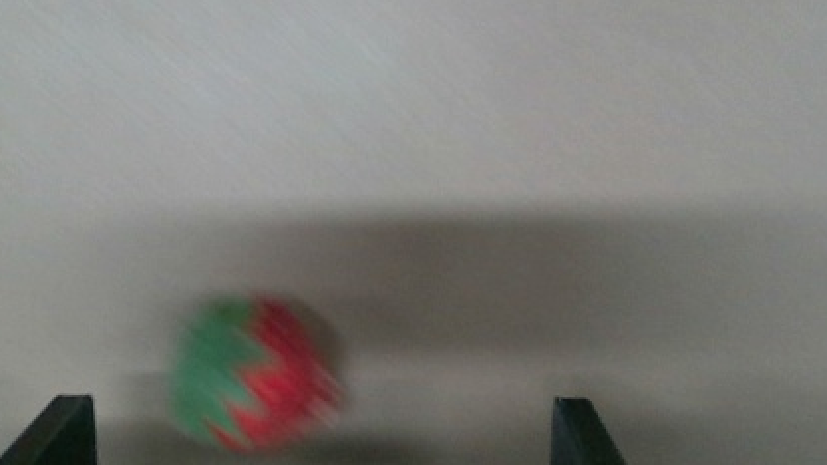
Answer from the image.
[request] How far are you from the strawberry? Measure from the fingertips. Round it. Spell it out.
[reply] two centimetres
